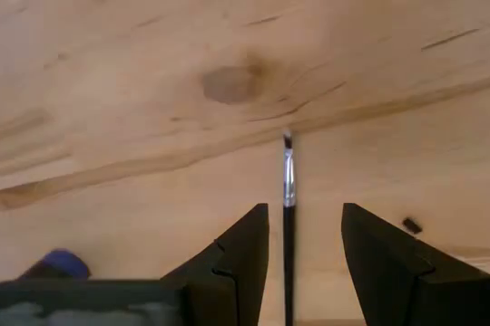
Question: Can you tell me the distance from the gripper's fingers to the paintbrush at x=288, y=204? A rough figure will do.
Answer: 4 cm

